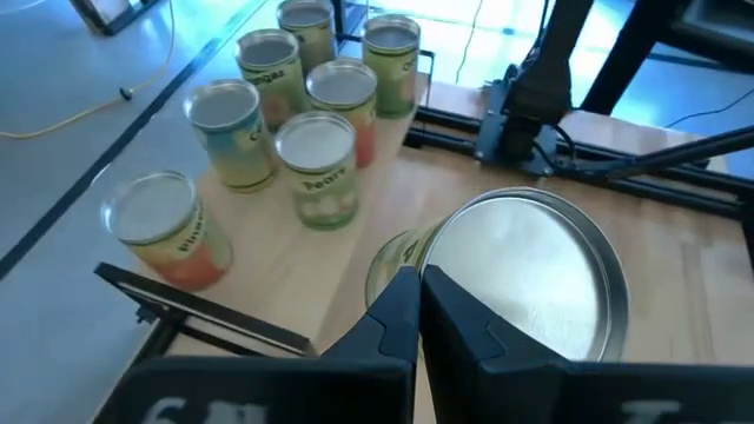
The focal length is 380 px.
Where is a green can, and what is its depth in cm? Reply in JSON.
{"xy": [315, 140], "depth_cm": 33.2}
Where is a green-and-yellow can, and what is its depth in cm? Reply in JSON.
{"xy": [268, 59], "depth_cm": 40.6}
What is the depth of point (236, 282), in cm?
36.0
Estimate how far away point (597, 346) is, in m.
0.12
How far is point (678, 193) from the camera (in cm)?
59.1
